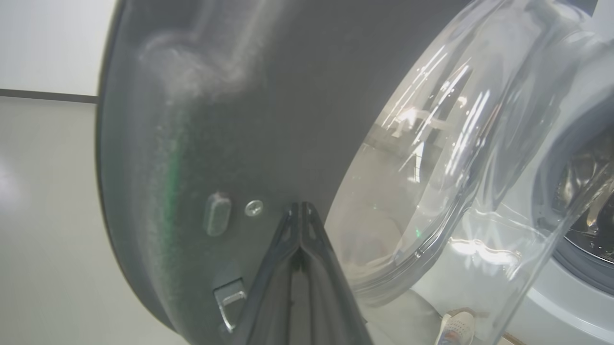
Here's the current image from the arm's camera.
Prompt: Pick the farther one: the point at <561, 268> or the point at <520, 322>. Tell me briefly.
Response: Farther: the point at <520, 322>

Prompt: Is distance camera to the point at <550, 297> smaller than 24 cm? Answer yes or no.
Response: no

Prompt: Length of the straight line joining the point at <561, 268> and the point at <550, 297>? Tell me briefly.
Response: approx 6 cm

